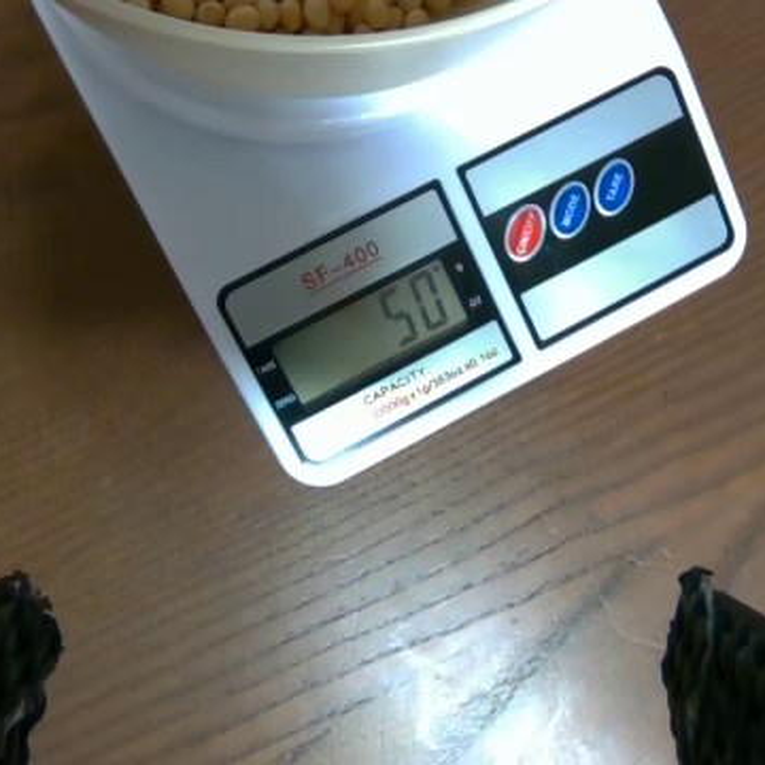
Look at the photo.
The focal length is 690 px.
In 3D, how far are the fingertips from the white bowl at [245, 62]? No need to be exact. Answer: About 8 centimetres
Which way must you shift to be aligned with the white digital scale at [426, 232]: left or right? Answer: Right
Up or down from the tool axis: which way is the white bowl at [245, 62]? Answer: Up
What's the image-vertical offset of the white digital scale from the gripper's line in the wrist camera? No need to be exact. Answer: Up 3 centimetres
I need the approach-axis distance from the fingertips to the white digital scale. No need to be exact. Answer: About 11 centimetres
